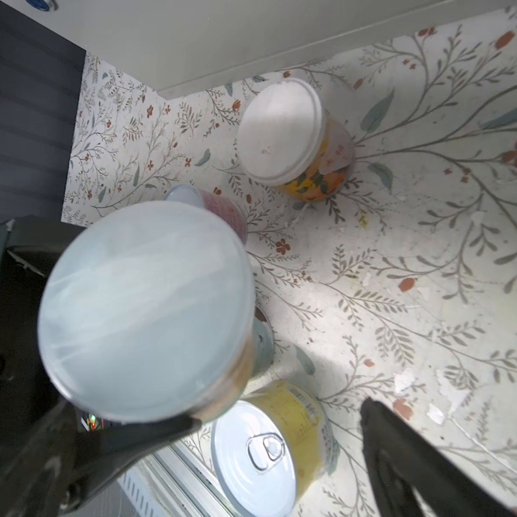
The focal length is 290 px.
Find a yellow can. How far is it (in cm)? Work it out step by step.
Pixel: (275, 447)
Endpoints: (224, 492), (321, 407)
Span in pixels = √((321 − 224)² + (492 − 407)²) = 129 px
Actual span ≈ 9.5 cm
Depth = focal length × actual span / span in pixels = 290 × 9.5 / 129 = 21.4 cm
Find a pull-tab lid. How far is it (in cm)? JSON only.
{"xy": [249, 447], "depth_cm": 20.9}
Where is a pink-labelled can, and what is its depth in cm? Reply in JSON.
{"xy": [182, 192], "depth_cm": 27.7}
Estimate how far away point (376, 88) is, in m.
0.225
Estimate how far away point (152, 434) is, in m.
0.099
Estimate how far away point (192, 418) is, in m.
0.103
